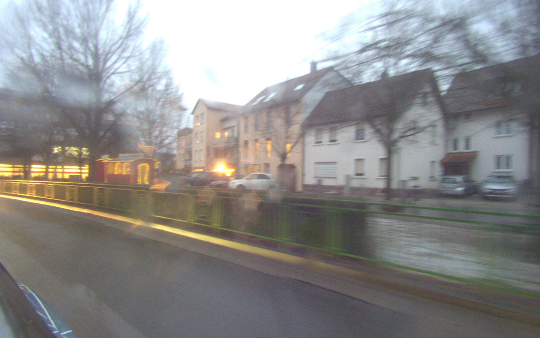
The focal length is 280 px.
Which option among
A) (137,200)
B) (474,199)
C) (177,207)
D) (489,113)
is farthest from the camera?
(489,113)

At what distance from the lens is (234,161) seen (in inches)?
1503

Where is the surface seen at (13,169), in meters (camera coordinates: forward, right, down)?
(41.30, -37.12, 0.18)

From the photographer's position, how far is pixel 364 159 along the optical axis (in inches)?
911

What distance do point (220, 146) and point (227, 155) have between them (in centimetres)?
154

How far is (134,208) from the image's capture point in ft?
29.3

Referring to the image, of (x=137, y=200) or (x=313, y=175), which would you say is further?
(x=313, y=175)

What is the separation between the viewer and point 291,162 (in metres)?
28.4

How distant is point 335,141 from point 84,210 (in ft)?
64.8

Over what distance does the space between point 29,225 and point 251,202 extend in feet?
21.9

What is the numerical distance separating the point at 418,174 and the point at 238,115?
70.1 ft

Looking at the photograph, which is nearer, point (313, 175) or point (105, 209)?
point (105, 209)

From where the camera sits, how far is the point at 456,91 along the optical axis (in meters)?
5.90

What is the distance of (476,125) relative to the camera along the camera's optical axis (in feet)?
77.0

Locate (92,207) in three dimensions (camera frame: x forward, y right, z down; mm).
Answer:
(11054, -6813, 1493)

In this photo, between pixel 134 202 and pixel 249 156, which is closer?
pixel 134 202

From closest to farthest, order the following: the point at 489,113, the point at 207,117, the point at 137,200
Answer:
the point at 137,200 → the point at 489,113 → the point at 207,117

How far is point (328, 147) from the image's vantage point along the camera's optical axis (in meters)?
25.5

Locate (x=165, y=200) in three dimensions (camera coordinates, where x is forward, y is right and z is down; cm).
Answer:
(796, -284, 89)

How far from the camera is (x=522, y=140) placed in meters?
21.0

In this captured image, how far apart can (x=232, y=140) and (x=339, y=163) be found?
57.7 feet

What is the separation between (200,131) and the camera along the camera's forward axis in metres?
43.2

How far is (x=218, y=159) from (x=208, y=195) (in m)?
32.8
